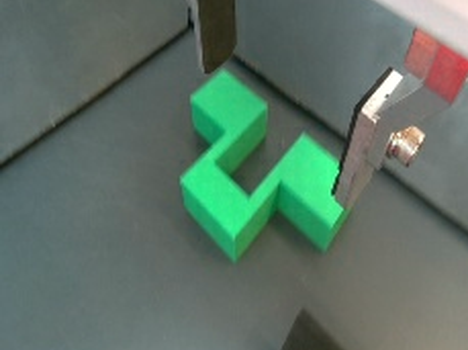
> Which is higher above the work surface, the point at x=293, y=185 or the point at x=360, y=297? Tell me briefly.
The one that's higher is the point at x=293, y=185.
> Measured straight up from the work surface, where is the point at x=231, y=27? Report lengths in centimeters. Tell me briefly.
Relative to the work surface, the height of the point at x=231, y=27 is 14.1 cm.
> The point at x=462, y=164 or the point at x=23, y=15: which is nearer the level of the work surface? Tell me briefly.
Of the point at x=462, y=164 and the point at x=23, y=15, the point at x=462, y=164 is lower.
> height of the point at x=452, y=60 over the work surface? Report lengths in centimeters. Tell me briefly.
Relative to the work surface, the height of the point at x=452, y=60 is 18.6 cm.
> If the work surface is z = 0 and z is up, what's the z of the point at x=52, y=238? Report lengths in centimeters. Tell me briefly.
The point at x=52, y=238 is 0.0 cm above the work surface.
